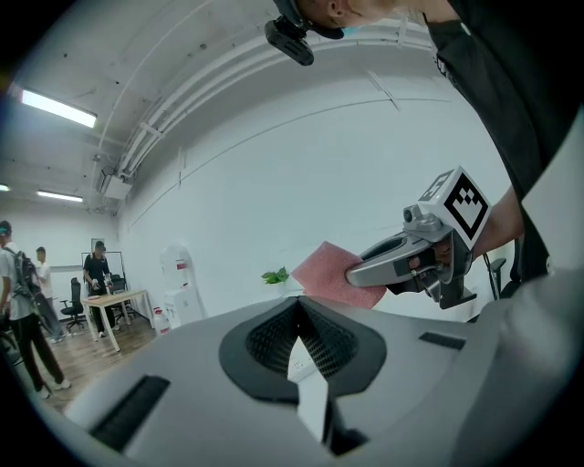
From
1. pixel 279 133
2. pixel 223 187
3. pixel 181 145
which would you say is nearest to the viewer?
pixel 279 133

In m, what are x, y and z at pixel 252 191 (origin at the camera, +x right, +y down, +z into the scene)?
(-0.365, -0.348, 1.147)

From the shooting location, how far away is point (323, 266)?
17.3 centimetres

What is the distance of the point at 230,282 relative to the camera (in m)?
1.154

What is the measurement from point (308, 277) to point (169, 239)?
6.892 feet

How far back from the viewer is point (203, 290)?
124.1 centimetres

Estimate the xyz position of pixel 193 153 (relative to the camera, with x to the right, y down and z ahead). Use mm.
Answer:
(-1320, -1032, 1434)

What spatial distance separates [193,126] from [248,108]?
1.045m

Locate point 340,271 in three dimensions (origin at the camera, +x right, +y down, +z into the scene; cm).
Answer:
(6.0, 5.1, 16.8)

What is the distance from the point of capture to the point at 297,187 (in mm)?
1047

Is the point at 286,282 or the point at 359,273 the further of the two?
the point at 286,282

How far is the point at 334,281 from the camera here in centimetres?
16.8

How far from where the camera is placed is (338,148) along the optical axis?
98.4cm

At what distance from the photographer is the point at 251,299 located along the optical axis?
1.089 metres

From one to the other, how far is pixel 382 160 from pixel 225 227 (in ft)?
4.744

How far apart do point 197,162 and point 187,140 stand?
652 mm

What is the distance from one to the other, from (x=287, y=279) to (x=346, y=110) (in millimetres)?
1569

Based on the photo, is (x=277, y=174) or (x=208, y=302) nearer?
(x=277, y=174)

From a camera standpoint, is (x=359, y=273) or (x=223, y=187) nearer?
(x=359, y=273)

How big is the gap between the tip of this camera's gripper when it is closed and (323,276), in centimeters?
6.9

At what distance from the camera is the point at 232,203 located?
1195 millimetres

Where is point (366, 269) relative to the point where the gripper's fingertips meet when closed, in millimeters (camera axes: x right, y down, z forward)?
(74, -10, 34)

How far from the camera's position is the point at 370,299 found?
0.150m

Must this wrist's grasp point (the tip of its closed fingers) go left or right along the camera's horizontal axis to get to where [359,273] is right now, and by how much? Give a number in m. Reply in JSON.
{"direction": "right", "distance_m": 0.067}

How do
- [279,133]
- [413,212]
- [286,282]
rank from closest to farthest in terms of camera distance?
[413,212] → [286,282] → [279,133]

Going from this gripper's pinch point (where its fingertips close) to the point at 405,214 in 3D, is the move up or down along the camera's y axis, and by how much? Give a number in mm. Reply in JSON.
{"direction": "up", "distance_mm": 78}

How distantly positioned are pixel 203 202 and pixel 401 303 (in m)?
2.004
